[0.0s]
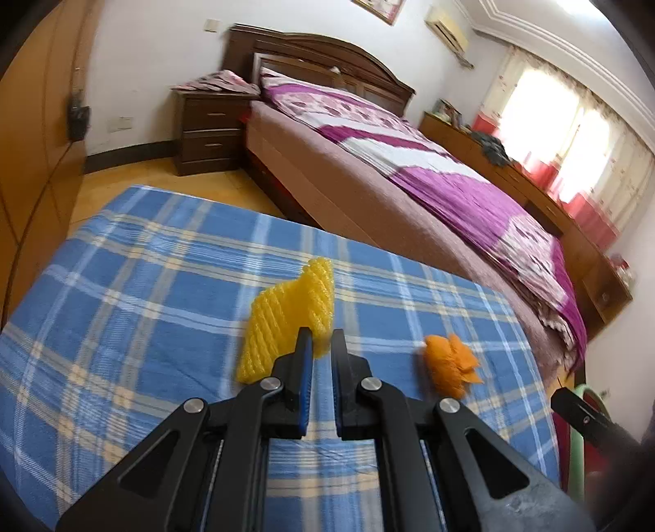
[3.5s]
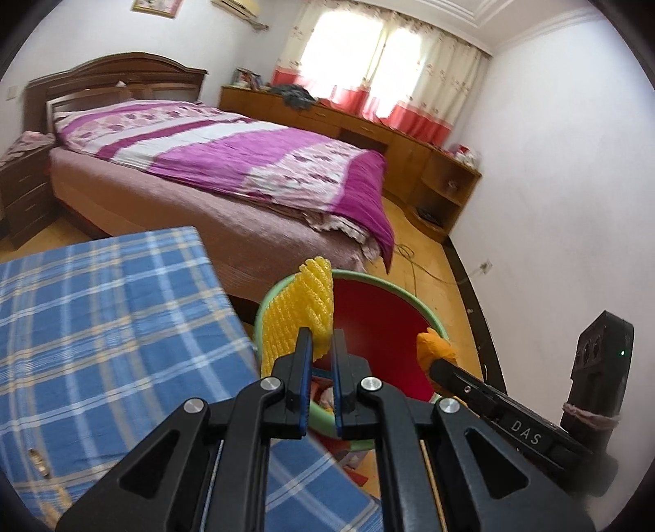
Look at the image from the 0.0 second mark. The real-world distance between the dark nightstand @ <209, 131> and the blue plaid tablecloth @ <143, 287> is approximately 139.1 centimetres.
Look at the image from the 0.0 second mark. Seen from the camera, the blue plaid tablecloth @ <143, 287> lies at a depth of 15.4 centimetres.
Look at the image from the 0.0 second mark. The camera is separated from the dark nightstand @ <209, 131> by 116.3 centimetres.
